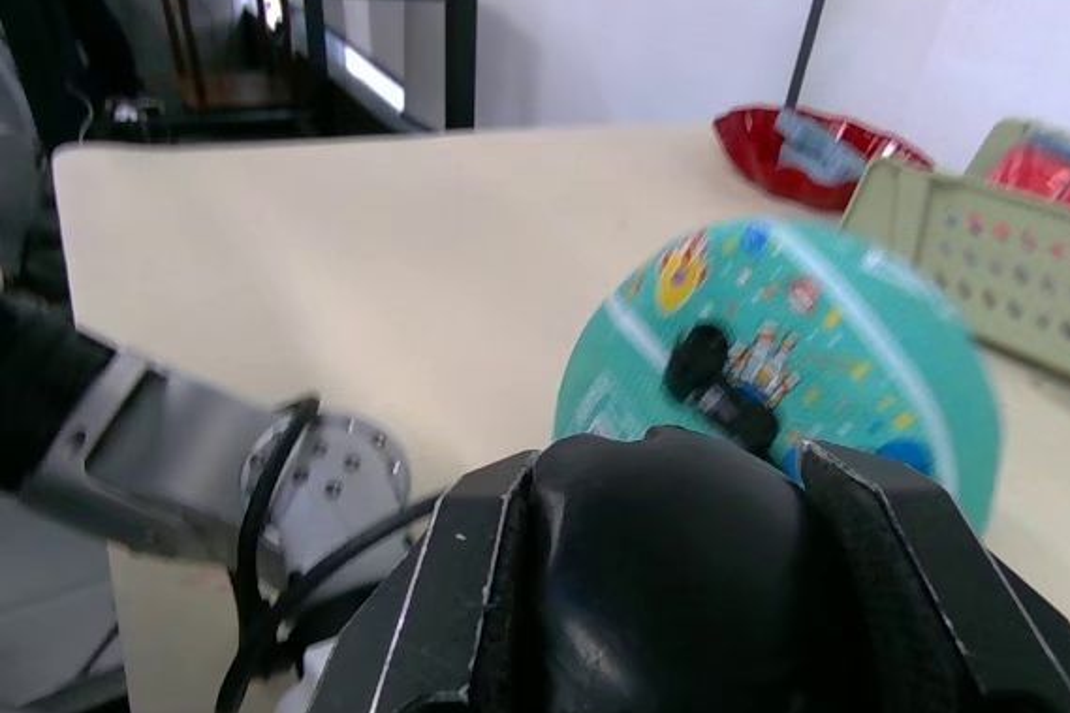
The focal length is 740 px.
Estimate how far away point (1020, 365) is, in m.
0.52
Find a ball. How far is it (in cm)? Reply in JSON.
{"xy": [800, 347], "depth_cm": 23.3}
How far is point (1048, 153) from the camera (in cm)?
62.7
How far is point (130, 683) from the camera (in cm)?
26.5
